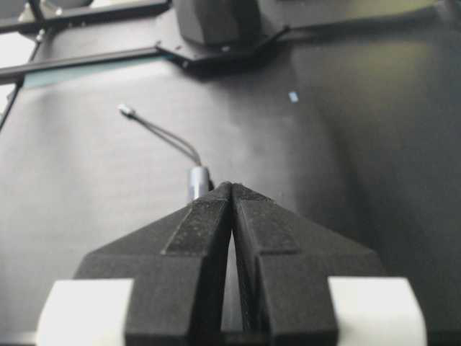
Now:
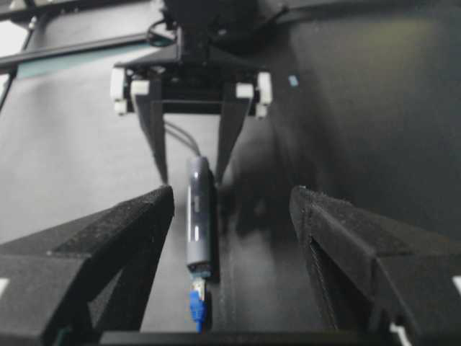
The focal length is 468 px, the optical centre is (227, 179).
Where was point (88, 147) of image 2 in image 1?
[91, 156]
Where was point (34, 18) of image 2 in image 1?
[42, 31]
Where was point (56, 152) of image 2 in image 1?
[60, 160]
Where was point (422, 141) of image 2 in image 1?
[417, 158]
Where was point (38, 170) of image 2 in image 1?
[42, 177]
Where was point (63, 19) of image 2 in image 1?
[70, 32]
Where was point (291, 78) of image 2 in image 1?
[291, 94]
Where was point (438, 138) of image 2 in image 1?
[433, 156]
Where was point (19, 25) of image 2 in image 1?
[27, 37]
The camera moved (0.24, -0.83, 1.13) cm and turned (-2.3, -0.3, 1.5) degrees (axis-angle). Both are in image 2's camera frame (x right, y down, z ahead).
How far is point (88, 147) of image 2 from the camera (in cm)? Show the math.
In image 1: (91, 156)
Lens distortion: small
With the camera's turn undone = (91, 156) rotated by (2.3, 0.3, -1.5) degrees = (92, 141)
Disparity in y = 141 - 147 = -6 px, too small to triangulate
Depth ≈ 54.9 cm
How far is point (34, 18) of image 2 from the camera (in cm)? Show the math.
In image 1: (42, 31)
Lens distortion: small
With the camera's turn undone = (42, 31) rotated by (2.3, 0.3, -1.5) degrees = (38, 15)
Disparity in x = 38 - 34 = 4 px, too small to triangulate
Depth ≈ 76.3 cm
